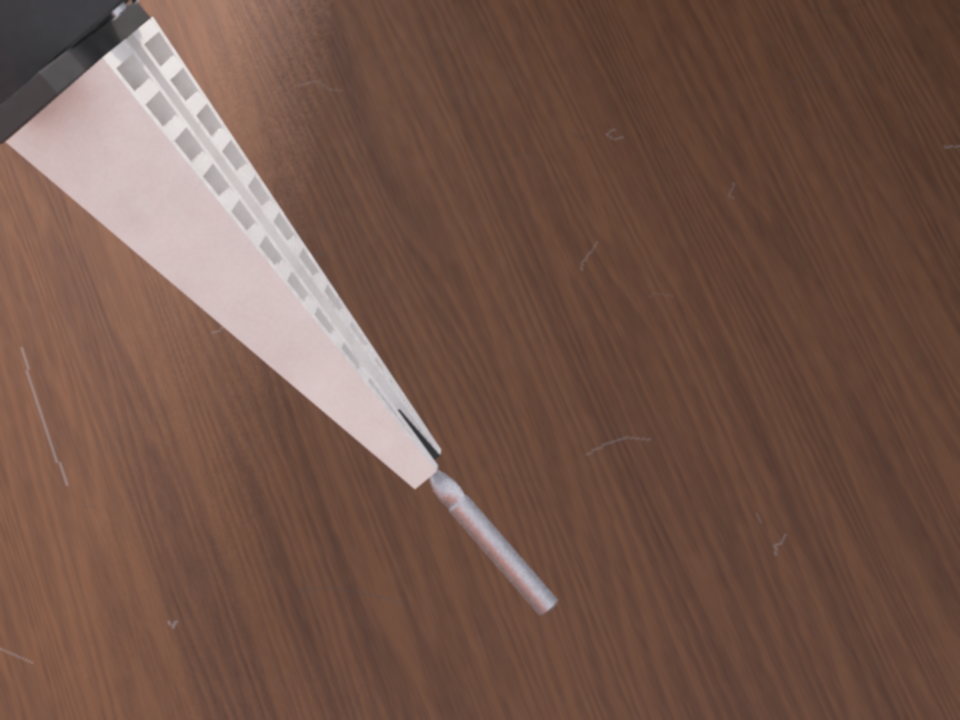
The spot at pixel <137, 164> has a depth from the camera of 64.8 cm.
From the spot at pixel <86, 105> to the spot at pixel <77, 207> it is 32.2 cm.
Between the spot at pixel <86, 105> and the spot at pixel <653, 176>, the one more in the foreground is the spot at pixel <86, 105>.
The spot at pixel <77, 207> lies at roughly 96.1 cm from the camera.
